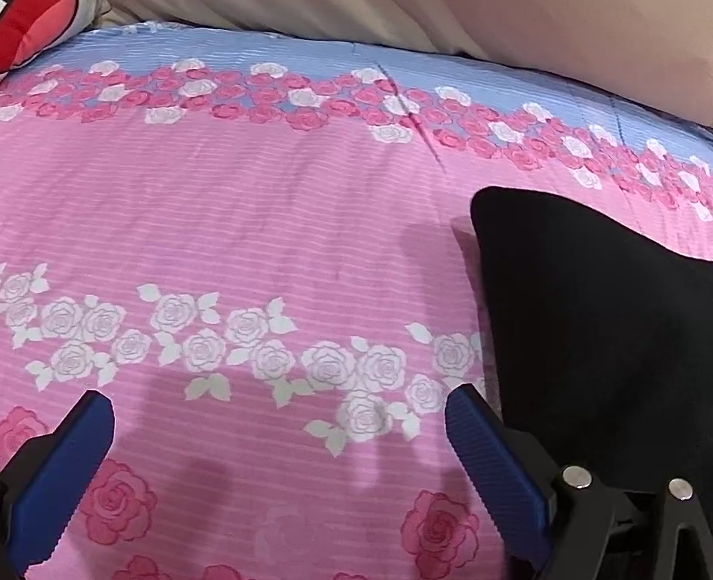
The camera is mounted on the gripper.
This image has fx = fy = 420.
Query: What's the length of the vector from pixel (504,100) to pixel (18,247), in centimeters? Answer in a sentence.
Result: Measured point to point, pixel (504,100) and pixel (18,247) are 49.5 cm apart.
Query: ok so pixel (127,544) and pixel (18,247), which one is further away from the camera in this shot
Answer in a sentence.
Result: Of pixel (127,544) and pixel (18,247), the one sitting further away is pixel (18,247).
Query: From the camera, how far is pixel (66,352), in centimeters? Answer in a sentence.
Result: From the lens, pixel (66,352) is about 18.6 cm away.
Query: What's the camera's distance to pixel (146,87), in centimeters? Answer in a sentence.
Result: Pixel (146,87) is at a depth of 36.2 cm.
